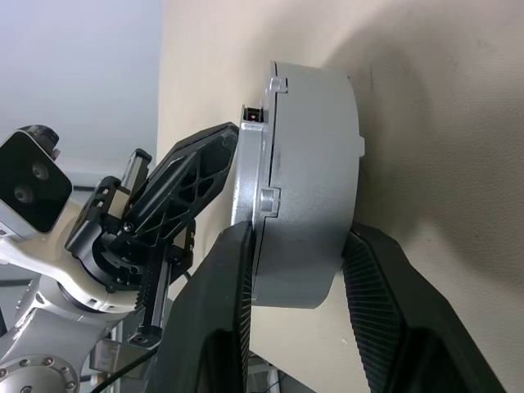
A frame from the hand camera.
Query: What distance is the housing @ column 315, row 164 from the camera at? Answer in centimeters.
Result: 8.3cm
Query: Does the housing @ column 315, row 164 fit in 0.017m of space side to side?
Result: no
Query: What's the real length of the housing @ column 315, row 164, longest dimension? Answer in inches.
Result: 2.9in
